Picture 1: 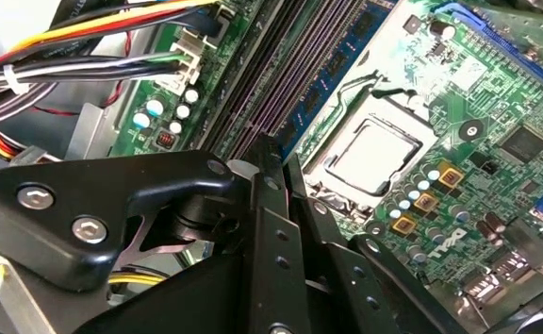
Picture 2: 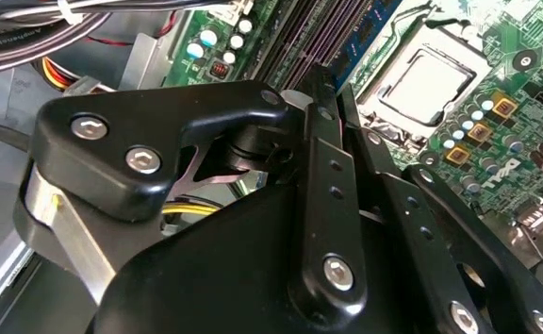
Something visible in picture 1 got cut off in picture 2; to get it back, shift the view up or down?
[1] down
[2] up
2
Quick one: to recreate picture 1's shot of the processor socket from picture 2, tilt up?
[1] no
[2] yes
2
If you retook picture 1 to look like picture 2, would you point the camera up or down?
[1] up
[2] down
2
